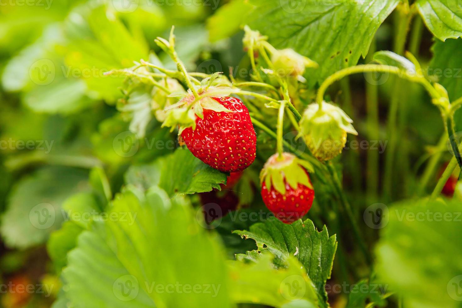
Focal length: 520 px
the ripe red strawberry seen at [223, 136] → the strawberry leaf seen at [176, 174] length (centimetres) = 4.1
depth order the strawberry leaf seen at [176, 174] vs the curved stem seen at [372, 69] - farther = strawberry leaf
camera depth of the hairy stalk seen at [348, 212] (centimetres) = 21.6
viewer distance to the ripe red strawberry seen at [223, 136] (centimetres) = 18.9
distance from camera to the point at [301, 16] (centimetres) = 21.9
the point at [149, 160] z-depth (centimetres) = 26.6
